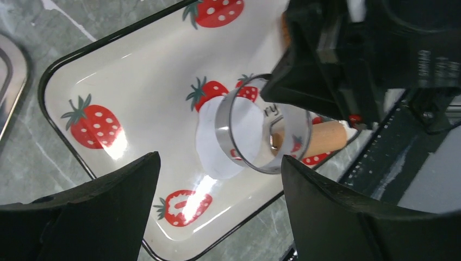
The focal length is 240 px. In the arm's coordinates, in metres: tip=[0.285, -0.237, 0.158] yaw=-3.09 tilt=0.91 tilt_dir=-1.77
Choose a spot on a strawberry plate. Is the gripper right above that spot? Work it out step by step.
Strawberry plate: at (133, 92)
Where the gripper would land: (189, 144)
Gap right in the picture: about -0.064 m
Gap up in the picture: about 0.058 m
Picture right, in the arm's axes = (cos(yaw), sin(yaw)) = (cos(-3.09), sin(-3.09)) = (-0.999, -0.052)
Picture up, in the arm's axes = (-sin(yaw), cos(yaw)) = (0.052, -0.999)
Move = gap right * picture right + gap up * picture up = -0.064 * (-0.999, -0.052) + 0.058 * (0.052, -0.999) = (0.067, -0.055) m
Target = tip + move = (0.285, -0.237) + (0.067, -0.055) = (0.352, -0.292) m
Distance to move = sqrt(0.067^2 + (-0.055)^2) = 0.087 m
Lined up (within 0.02 m)? 0.087 >= 0.02, so no
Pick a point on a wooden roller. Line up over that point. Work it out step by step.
Wooden roller: at (329, 137)
Where the gripper would land: (189, 144)
Gap right in the picture: about 0.175 m
Gap up in the picture: about 0.010 m
Picture right, in the arm's axes = (cos(yaw), sin(yaw)) = (cos(-3.09), sin(-3.09)) = (-0.999, -0.052)
Picture up, in the arm's axes = (-sin(yaw), cos(yaw)) = (0.052, -0.999)
Move = gap right * picture right + gap up * picture up = 0.175 * (-0.999, -0.052) + 0.010 * (0.052, -0.999) = (-0.174, -0.019) m
Target = tip + move = (0.285, -0.237) + (-0.174, -0.019) = (0.111, -0.256) m
Distance to move = sqrt((-0.174)^2 + (-0.019)^2) = 0.175 m
Lined up to begin with (within 0.02 m)? 0.175 >= 0.02, so no
